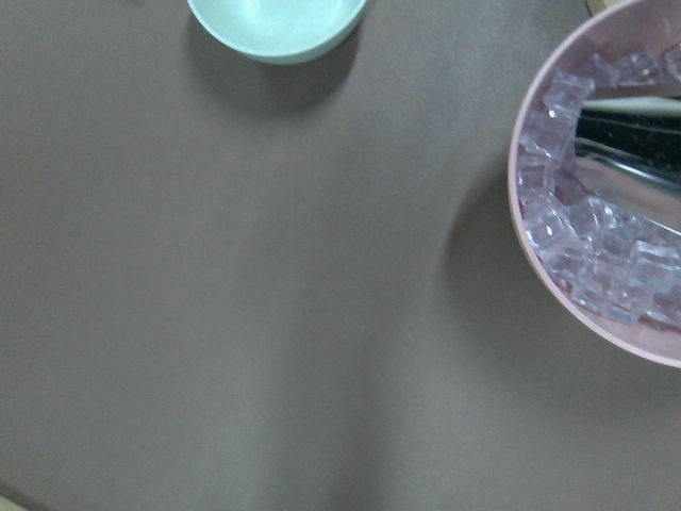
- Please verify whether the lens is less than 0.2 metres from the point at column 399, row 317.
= No.
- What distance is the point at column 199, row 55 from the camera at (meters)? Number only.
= 0.39
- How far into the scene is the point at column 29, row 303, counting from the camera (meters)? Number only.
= 0.40
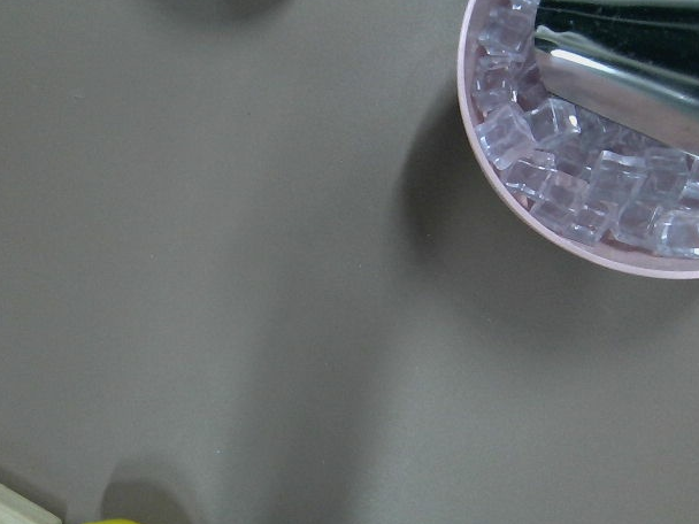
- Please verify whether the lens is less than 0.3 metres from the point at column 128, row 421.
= No.
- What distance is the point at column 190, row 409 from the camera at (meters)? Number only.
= 0.37
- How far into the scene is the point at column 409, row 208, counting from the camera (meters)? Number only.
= 0.36
